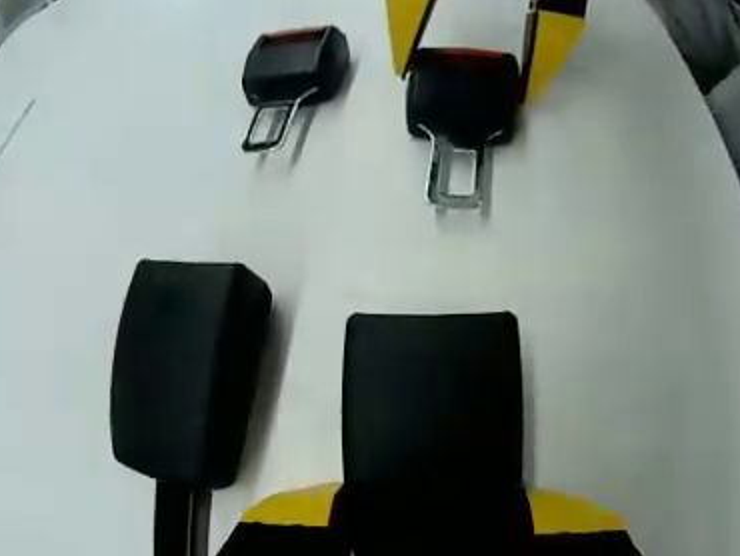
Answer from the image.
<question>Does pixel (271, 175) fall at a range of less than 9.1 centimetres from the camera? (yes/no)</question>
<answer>no</answer>
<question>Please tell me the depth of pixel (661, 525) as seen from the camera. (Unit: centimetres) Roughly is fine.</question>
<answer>11 centimetres</answer>
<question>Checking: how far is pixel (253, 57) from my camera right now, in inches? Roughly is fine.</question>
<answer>8 inches</answer>
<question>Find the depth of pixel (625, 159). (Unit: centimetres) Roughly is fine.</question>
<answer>17 centimetres</answer>
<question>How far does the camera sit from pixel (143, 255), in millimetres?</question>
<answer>182 millimetres</answer>
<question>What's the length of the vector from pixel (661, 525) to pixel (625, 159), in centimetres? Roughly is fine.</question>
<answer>16 centimetres</answer>
